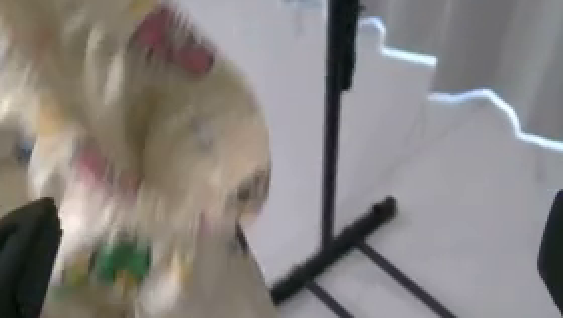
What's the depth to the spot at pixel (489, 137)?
Somewhere near 5.1 feet.
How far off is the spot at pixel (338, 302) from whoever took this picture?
4.1 feet, roughly.
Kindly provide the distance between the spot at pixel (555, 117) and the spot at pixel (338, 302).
Around 2.2 feet.
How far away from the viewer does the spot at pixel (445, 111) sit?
Its depth is about 5.3 feet.
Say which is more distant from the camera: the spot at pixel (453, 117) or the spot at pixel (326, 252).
The spot at pixel (453, 117) is further.
